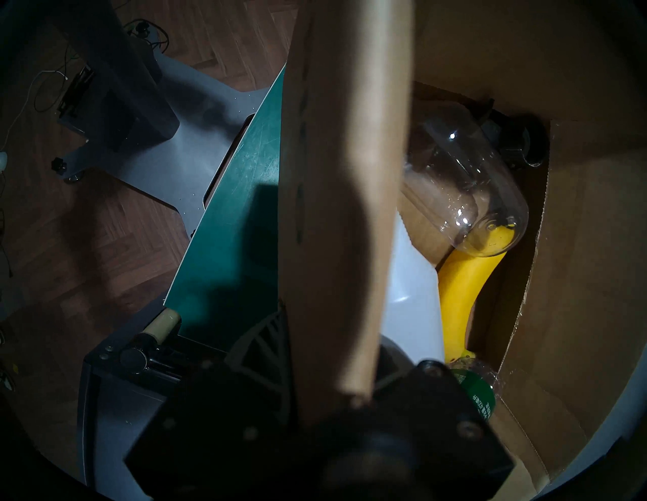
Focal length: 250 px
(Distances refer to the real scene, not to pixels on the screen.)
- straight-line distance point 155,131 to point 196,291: 822 millimeters
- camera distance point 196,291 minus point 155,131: -486 millimeters
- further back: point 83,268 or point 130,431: Point 83,268
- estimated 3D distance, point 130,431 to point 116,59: 704 millimeters
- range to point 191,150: 924 millimeters
